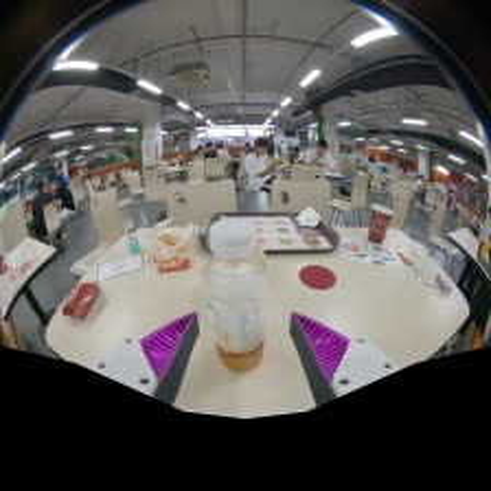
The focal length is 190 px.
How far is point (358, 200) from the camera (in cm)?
185.7
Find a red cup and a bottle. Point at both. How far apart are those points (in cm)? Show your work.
Red cup: at (380, 218), depth ≈ 51.7 cm
Bottle: at (235, 281), depth ≈ 15.6 cm
Gap across the image ≈ 47.1 cm
Depth gap = 51.7 - 15.6 = 36.1 cm
Distance = sqrt(gap across the image^2 + depth gap^2) = sqrt(47.1^2 + 36.1^2) = 59.3 cm
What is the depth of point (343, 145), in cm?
571.0
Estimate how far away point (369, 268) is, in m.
0.437
